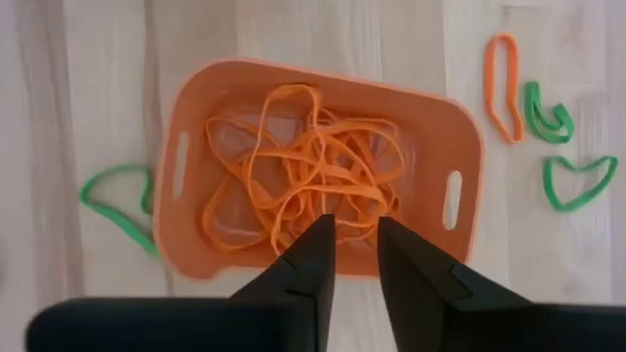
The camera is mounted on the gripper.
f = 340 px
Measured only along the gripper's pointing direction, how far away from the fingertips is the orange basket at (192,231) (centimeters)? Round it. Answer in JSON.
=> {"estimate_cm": 5}
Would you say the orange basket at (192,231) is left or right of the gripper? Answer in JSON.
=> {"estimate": "left"}
